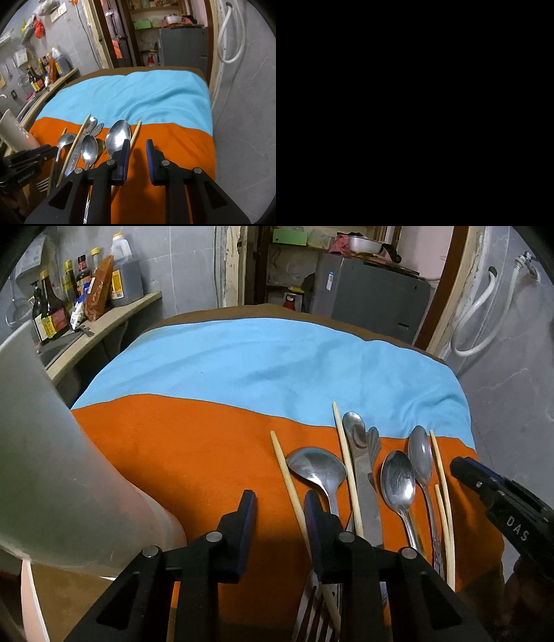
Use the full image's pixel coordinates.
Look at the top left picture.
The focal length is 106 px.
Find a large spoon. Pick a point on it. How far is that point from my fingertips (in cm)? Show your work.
Where the fingertips would meet: at (137, 144), depth ≈ 12.9 cm
Large spoon: at (118, 136), depth ≈ 15.2 cm
Ahead = object depth − fingertip depth = 15.2 − 12.9 = 2.3 cm
Right of the fingertips ≈ -2.9 cm
Down from the fingertips ≈ -0.6 cm
Total distance = √(ahead² + right² + down²) = √(2.3² + (-2.9)² + (-0.6)²) = 3.7 cm
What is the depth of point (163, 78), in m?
0.210
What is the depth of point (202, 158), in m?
0.113
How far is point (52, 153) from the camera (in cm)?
13.0
